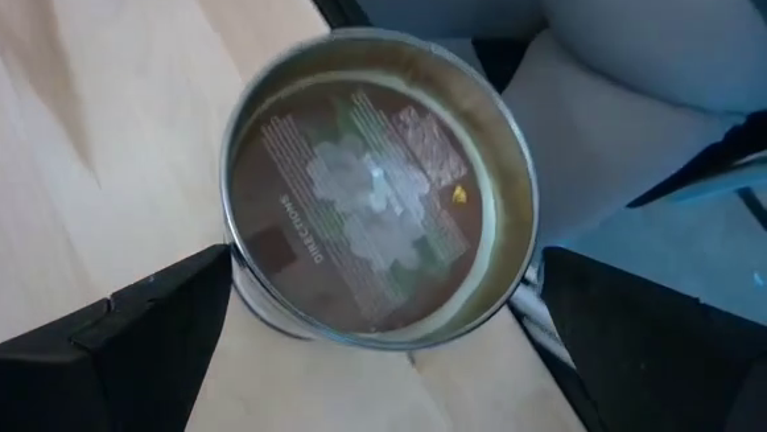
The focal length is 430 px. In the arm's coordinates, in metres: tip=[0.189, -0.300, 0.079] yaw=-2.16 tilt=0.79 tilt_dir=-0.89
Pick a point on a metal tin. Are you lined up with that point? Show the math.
Metal tin: at (380, 208)
Going straight down, the gripper lands at: (387, 273)
Offset right in the image ~ -0.003 m
Offset up in the image ~ 0.015 m
Image right, in the arm's axes = (cos(yaw), sin(yaw)) = (cos(-2.16), sin(-2.16)) = (-0.556, -0.831)
Image up, in the arm's axes = (-sin(yaw), cos(yaw)) = (0.831, -0.556)
Move = offset right * image right + offset up * image up = -0.003 * (-0.556, -0.831) + 0.015 * (0.831, -0.556) = (0.014, -0.006) m
Goal = tip + move = (0.189, -0.300) + (0.014, -0.006) = (0.203, -0.306) m
Distance to move = sqrt(0.014**2 + (-0.006)**2) = 0.015 m
Lined up (within 0.02 m)? 0.015 < 0.02, so yes
